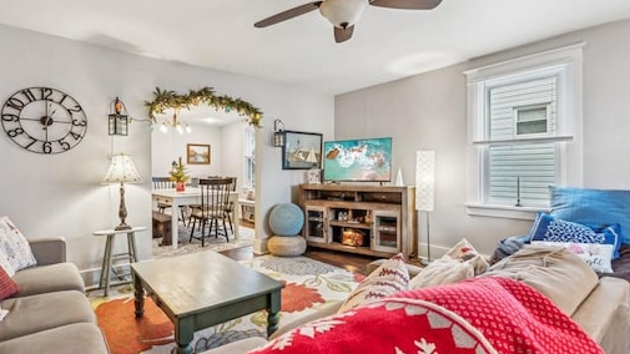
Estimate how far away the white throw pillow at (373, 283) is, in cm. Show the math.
Edge pixels: (338, 308), (409, 283)
Physical span ≈ 23.5 cm
Apparent span = √((409 − 338)² + (308 − 283)²) = 75 px
Focal length ≈ 320 px
Depth = focal length × physical span / apparent span = 320 × 23.5 / 75 = 100.3 cm
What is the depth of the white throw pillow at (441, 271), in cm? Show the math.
Edge pixels: (409, 281), (474, 270)
Physical span ≈ 21.0 cm
Apparent span = √((474 − 409)² + (281 − 270)²) = 66 px
Depth = focal length × physical span / apparent span = 320 × 21.0 / 66 = 101.8 cm
